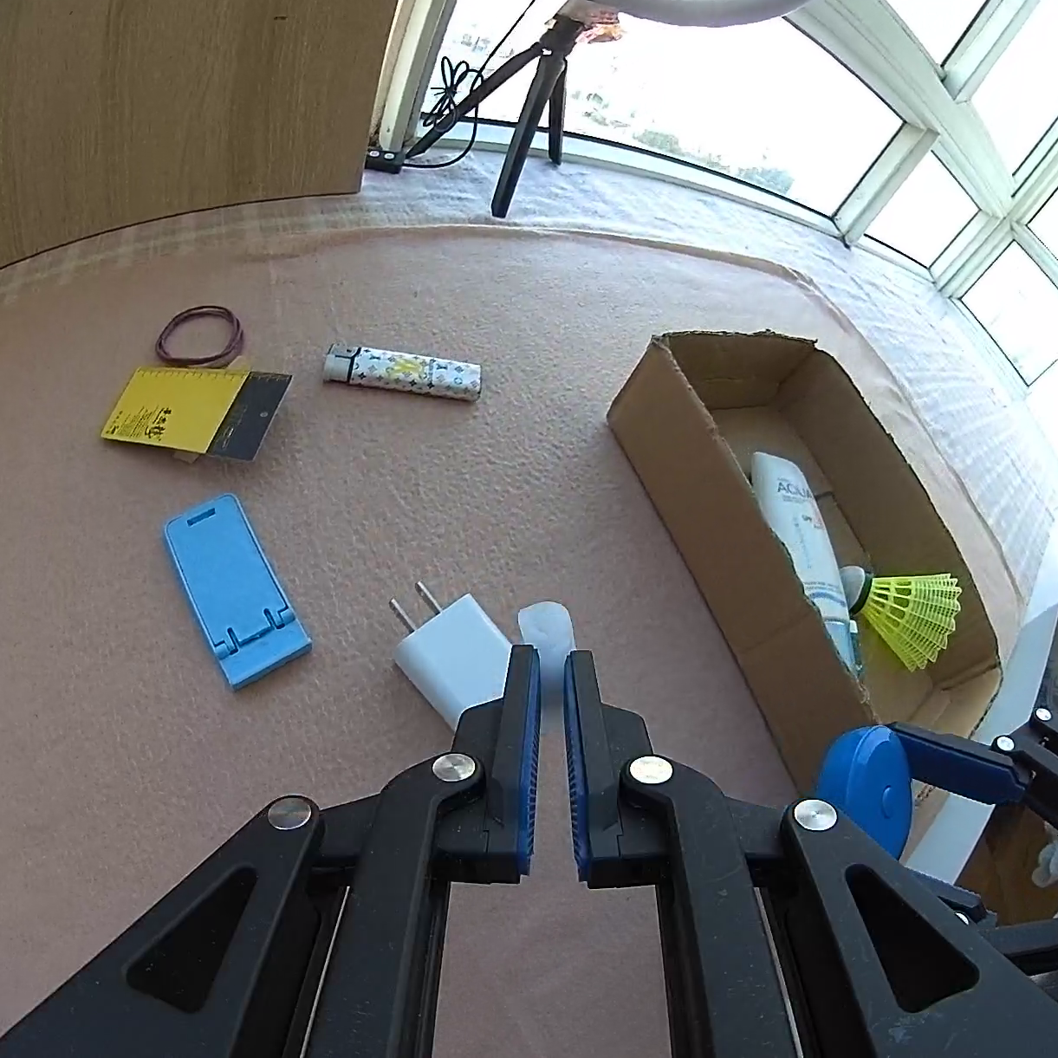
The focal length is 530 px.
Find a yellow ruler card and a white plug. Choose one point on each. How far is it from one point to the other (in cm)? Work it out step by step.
Yellow ruler card: pixel (169, 406), depth ≈ 19.6 cm
White plug: pixel (453, 657), depth ≈ 17.9 cm
Offset across the image ≈ 17.4 cm
Depth offset = 19.6 - 17.9 = 1.7 cm
Distance = √(offset across the image² + depth offset²) = √(17.4² + 1.7²) = 17.5 cm
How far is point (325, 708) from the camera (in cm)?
17.4
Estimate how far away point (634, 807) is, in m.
0.073
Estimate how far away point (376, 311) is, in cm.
28.2
